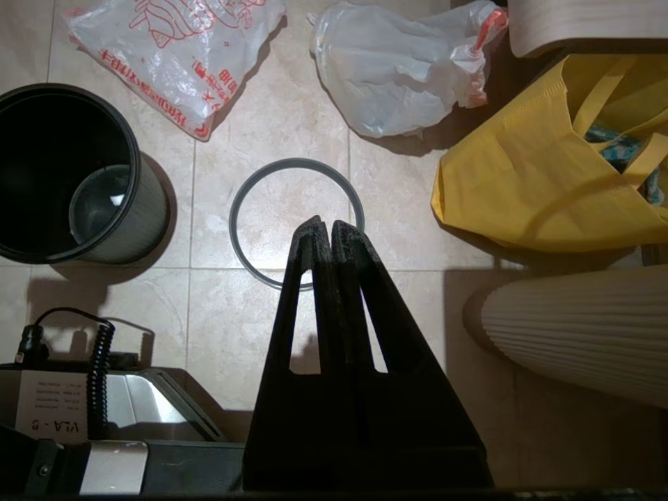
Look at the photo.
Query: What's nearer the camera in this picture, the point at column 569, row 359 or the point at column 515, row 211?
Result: The point at column 569, row 359
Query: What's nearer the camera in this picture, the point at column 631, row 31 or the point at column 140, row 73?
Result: The point at column 631, row 31
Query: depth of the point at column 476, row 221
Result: 77.9 cm
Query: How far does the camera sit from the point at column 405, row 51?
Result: 72.3 cm
